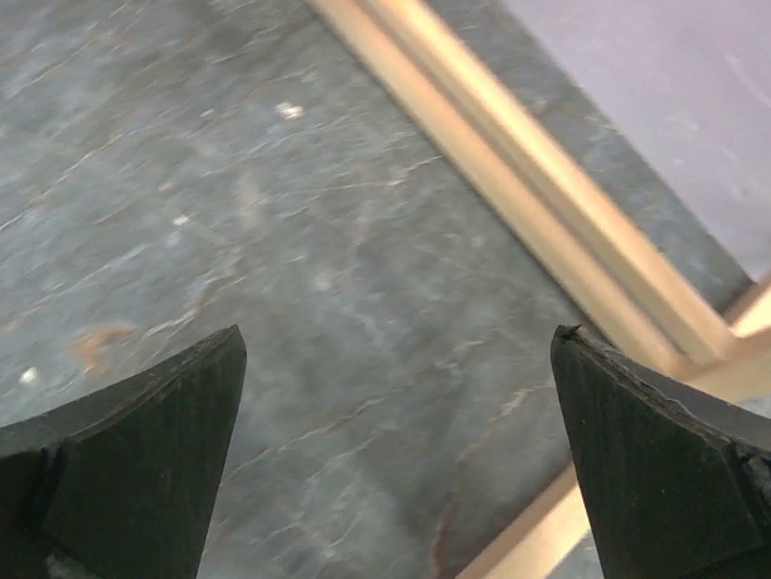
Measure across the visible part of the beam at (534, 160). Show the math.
True span ≈ 1.9 cm
Edges: (521, 173), (555, 141)
Span in the image = √((555 - 521)² + (173 - 141)²) = 47 px
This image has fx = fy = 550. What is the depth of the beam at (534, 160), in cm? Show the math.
Depth = focal length × true span / span in the image = 550 × 1.9 / 47 = 22.2 cm
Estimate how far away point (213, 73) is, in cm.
24.1
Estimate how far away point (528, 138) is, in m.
0.215
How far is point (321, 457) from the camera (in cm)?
18.2
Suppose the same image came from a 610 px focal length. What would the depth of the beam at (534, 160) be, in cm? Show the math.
Depth = focal length × true span / span in the image = 610 × 1.9 / 47 = 24.7 cm
